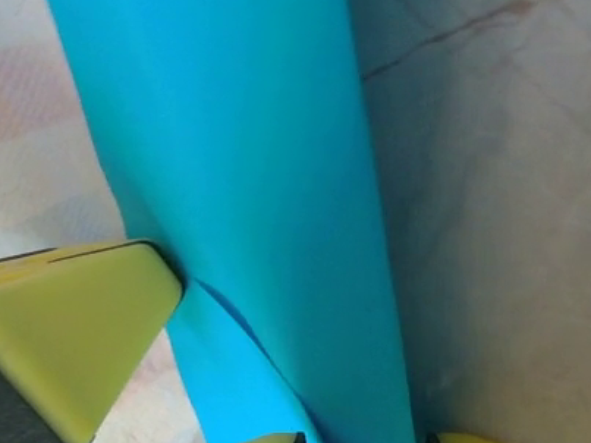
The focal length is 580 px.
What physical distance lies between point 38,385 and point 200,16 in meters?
0.071

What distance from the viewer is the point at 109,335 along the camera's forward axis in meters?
0.118

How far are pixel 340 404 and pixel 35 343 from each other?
56 mm

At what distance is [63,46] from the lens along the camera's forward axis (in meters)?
0.125

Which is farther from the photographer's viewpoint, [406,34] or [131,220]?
[131,220]

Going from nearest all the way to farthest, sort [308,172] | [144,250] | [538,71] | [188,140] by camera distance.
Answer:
1. [538,71]
2. [308,172]
3. [188,140]
4. [144,250]

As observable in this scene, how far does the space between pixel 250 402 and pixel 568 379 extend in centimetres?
8.4

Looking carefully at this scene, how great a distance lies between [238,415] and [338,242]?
0.078 m

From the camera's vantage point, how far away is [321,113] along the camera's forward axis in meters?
0.075

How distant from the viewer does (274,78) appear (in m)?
0.078

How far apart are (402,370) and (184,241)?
5.7cm

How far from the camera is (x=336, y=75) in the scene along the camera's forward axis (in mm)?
70

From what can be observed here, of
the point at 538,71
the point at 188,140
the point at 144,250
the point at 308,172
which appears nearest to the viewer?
the point at 538,71

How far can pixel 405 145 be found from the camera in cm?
7.0

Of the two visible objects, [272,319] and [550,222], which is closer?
[550,222]

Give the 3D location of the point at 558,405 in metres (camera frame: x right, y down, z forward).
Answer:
(0.034, 0.024, 0.070)

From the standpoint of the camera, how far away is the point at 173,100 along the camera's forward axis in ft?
0.331

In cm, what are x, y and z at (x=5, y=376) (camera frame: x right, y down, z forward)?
(-5.1, 2.7, 10.6)

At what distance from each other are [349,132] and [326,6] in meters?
0.015

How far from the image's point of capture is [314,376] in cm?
10.6

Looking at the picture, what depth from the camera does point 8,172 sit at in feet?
0.646

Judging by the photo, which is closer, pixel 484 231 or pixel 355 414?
pixel 484 231

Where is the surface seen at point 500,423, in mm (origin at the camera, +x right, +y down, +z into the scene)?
(30, 29, 79)
